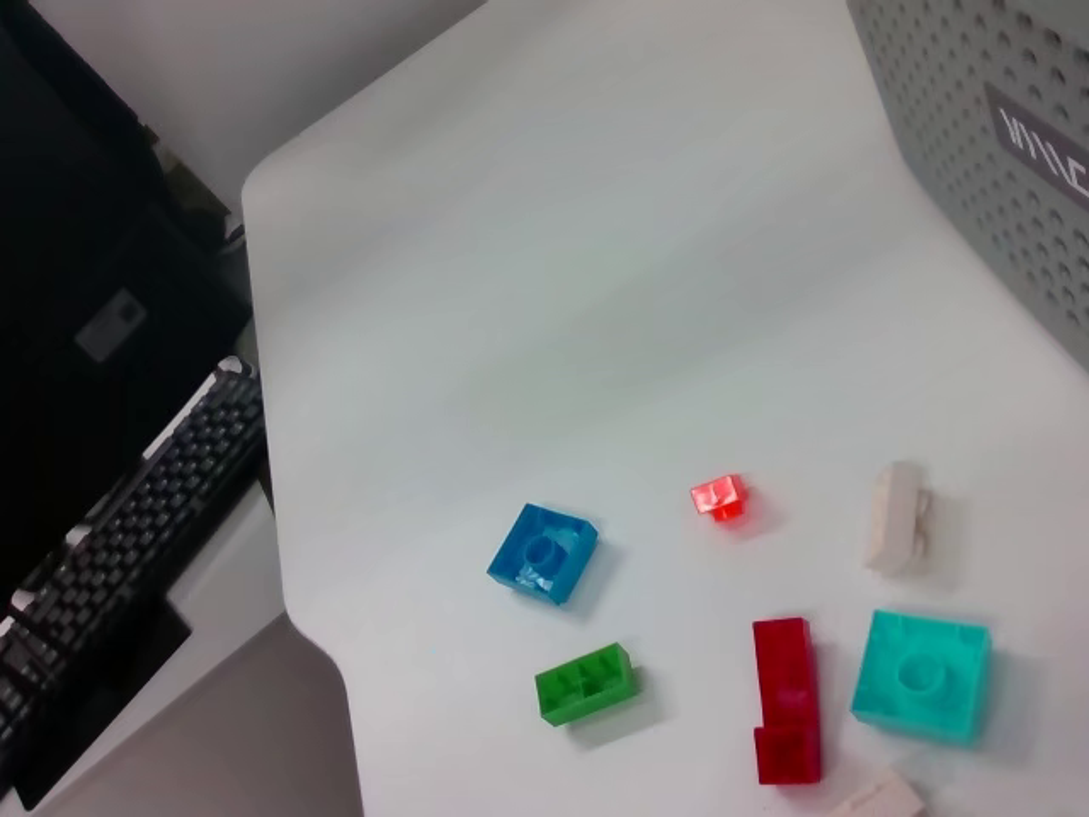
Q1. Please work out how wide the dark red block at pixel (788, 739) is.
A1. roughly 0.015 m

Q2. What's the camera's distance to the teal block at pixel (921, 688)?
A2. roughly 0.285 m

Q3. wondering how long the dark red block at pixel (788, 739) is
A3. roughly 0.047 m

